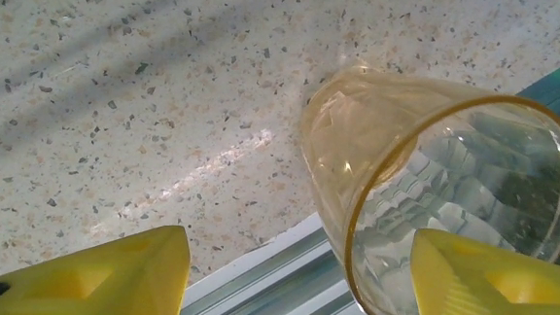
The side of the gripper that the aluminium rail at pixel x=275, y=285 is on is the left.
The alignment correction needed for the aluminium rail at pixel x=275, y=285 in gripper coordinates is 1.1 cm left and 8.7 cm down.
